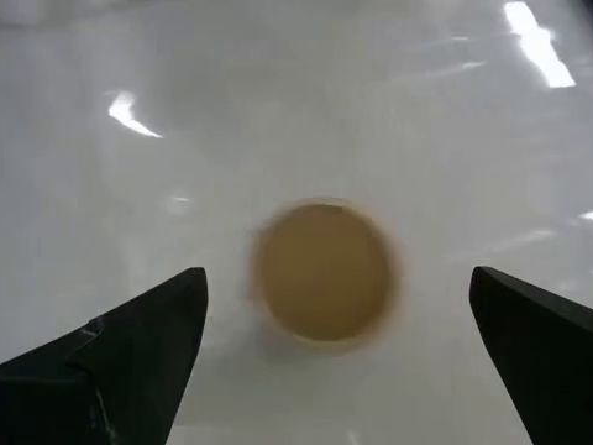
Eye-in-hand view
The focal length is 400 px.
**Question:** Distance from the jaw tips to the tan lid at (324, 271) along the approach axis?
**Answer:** about 3.9 centimetres

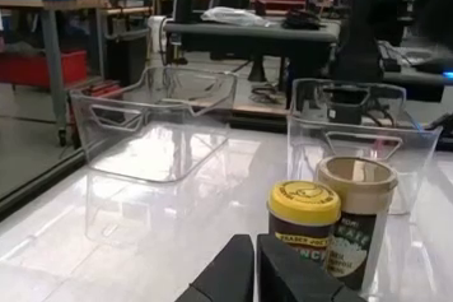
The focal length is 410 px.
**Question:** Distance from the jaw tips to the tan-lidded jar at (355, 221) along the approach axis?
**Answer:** about 18.2 centimetres

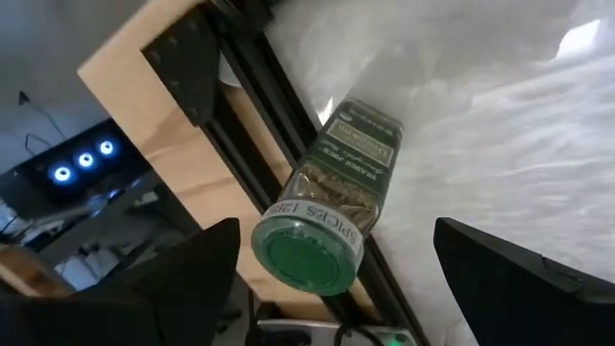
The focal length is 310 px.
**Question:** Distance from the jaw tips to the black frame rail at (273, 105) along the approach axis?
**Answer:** about 9.4 centimetres

